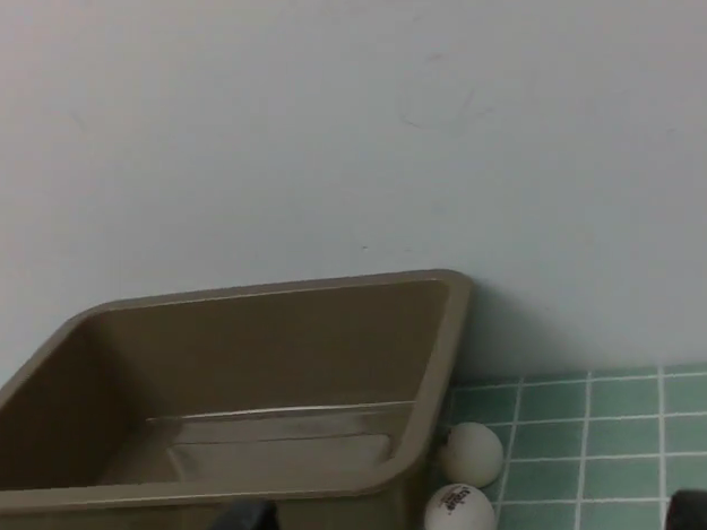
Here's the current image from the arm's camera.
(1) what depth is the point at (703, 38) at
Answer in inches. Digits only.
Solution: 22.8
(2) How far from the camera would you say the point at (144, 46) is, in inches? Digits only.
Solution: 26.4
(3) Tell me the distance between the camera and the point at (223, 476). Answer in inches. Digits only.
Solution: 27.7
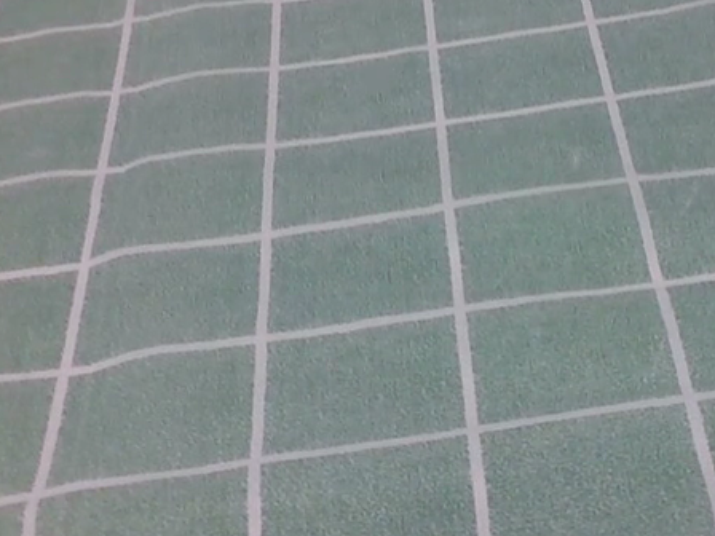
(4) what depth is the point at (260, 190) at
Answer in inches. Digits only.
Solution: 15.4
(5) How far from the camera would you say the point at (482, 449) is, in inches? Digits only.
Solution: 12.1
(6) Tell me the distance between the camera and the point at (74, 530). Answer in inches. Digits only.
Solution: 12.2
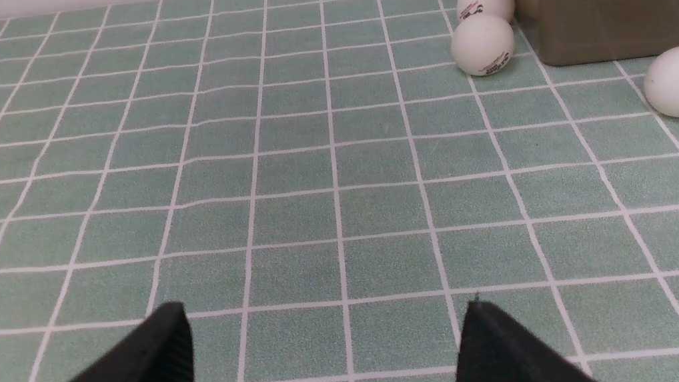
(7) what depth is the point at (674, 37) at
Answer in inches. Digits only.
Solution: 15.7
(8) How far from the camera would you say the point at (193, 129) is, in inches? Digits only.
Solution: 15.6
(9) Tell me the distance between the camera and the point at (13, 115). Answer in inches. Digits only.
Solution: 16.8
